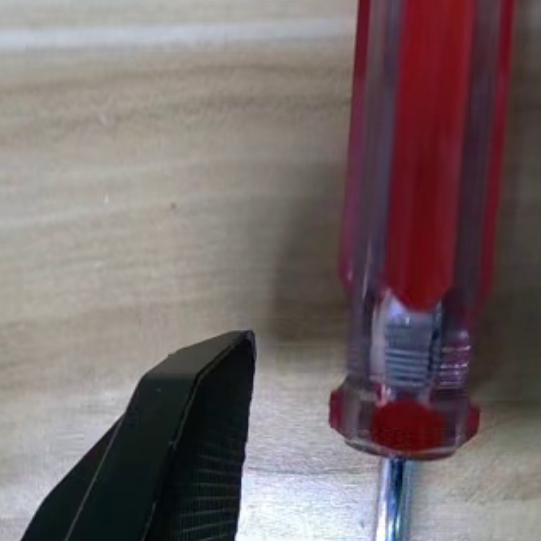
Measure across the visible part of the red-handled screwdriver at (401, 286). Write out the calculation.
True size ≈ 2.2 cm
Edges: (345, 283), (487, 293)
Size in the image = sqrt((487 - 345)^2 + (293 - 283)^2) = 142 px
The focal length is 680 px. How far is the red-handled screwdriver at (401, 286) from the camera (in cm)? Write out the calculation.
Distance = focal length * true size / size in the image = 680 * 2.2 / 142 = 10.5 cm
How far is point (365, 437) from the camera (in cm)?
9.8
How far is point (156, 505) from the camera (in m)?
0.06
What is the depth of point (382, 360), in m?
0.10
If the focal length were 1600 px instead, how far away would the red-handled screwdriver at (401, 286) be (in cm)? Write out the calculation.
Distance = focal length * true size / size in the image = 1600 * 2.2 / 142 = 24.8 cm
